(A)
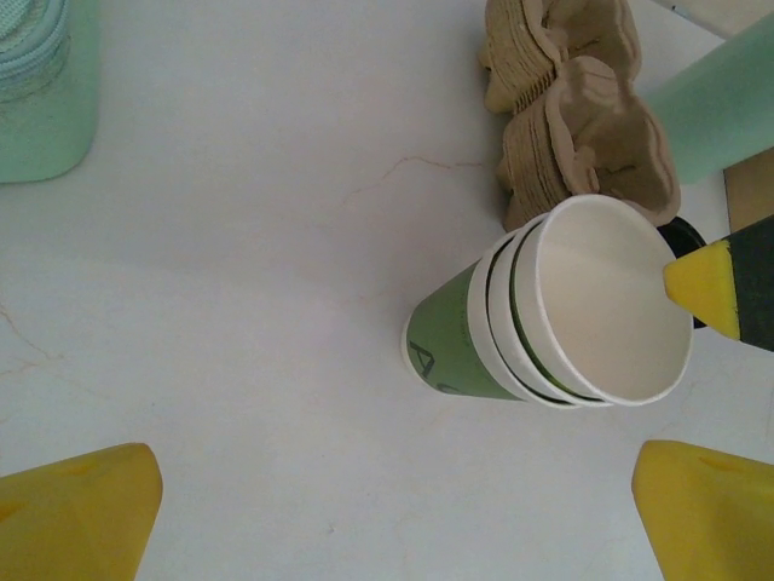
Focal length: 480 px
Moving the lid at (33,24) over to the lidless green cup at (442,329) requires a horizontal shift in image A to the right.
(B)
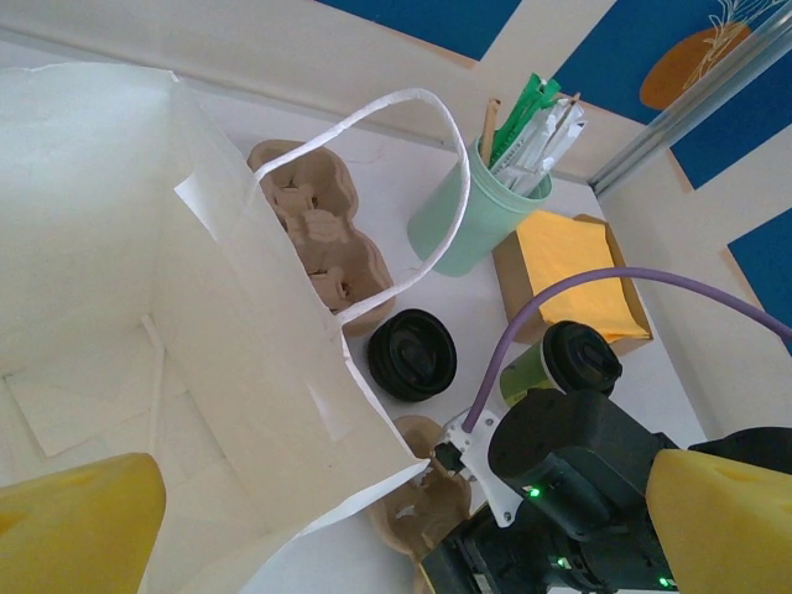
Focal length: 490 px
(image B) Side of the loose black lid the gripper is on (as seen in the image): left
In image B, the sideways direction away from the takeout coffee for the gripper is left.
